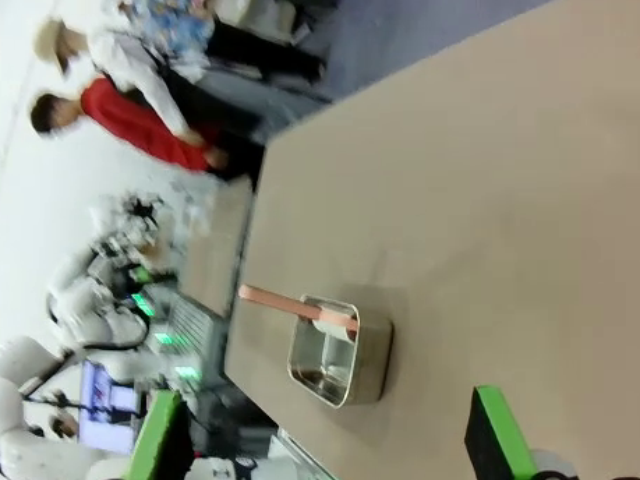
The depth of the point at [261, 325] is 102 centimetres.
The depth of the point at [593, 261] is 37 centimetres.
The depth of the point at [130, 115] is 190 centimetres.
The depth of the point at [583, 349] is 36 centimetres.
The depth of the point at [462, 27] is 209 centimetres.
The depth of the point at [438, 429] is 50 centimetres.
